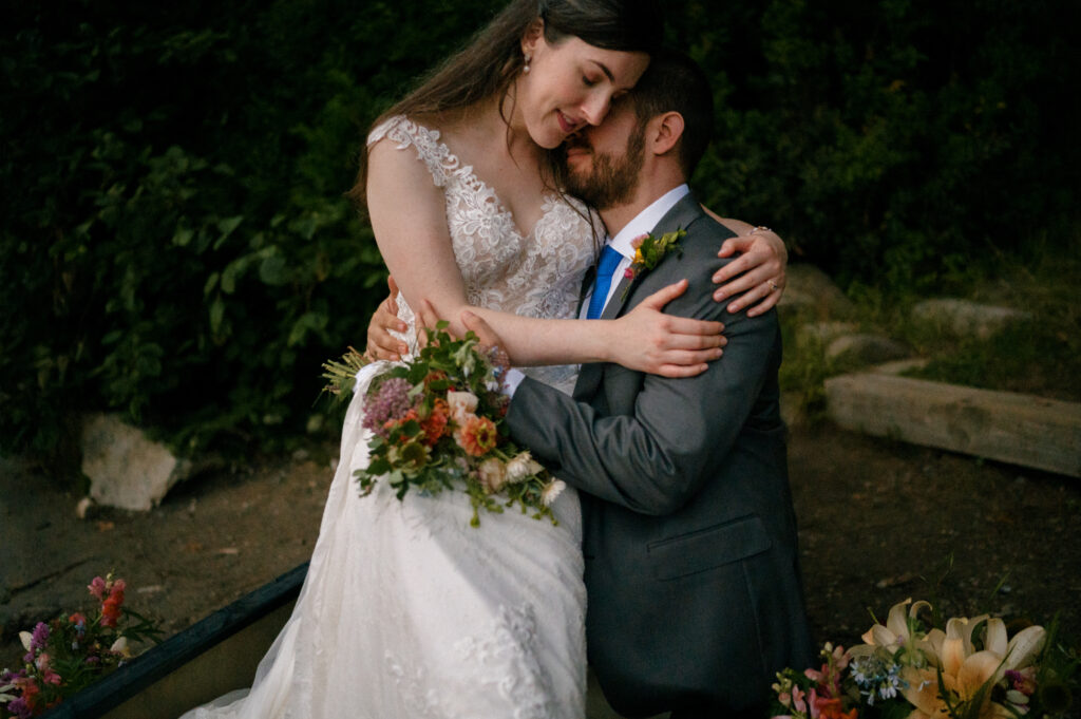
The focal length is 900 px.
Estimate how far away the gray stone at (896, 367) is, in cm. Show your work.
Edge pixels: (869, 369), (929, 361)
Real size ≈ 31.2 cm
Size in pixels = √((929 - 869)² + (369 - 361)²) = 61 px
Distance from the camera = focal length × real size / size in pixels = 900 × 31.2 / 61 = 460.3 cm
